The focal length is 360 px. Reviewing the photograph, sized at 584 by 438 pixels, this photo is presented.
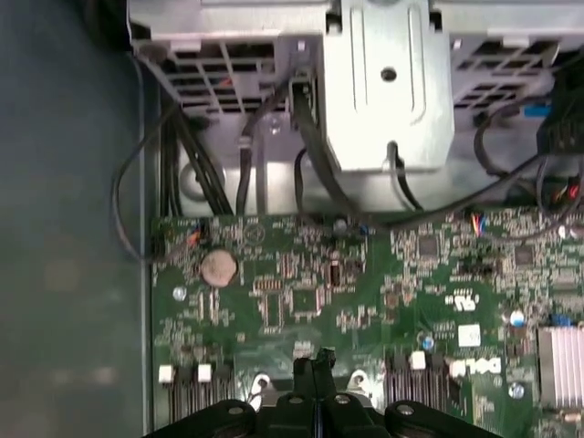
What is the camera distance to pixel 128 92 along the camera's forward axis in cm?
19.2

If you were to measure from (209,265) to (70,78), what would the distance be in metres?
0.111

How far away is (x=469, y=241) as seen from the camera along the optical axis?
8.47 inches

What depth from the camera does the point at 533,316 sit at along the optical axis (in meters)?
0.214

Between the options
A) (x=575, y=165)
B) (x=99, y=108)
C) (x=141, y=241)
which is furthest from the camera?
(x=575, y=165)

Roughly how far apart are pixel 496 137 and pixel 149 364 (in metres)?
0.256

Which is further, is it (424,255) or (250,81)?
(424,255)

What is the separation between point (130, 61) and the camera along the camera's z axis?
0.196m

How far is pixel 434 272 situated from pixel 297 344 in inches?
3.61

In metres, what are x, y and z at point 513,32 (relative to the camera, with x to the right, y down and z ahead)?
(0.087, -0.075, 0.140)

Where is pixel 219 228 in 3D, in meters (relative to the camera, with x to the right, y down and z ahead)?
(-0.042, 0.003, 0.212)

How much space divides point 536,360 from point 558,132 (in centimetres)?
13.6

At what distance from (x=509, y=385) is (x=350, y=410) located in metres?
0.159

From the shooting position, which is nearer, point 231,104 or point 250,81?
point 250,81

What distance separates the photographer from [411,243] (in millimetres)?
214

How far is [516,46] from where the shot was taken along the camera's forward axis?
0.480ft

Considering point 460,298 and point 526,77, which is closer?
point 526,77

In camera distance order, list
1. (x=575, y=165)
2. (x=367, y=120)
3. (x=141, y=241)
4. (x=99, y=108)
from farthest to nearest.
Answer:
(x=575, y=165) → (x=141, y=241) → (x=99, y=108) → (x=367, y=120)

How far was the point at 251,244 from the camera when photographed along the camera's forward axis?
0.213 metres

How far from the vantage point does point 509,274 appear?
215mm

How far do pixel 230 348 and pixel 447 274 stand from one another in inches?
5.31

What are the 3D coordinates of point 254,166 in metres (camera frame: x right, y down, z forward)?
(-0.023, -0.037, 0.230)

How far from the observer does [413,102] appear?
5.30 inches
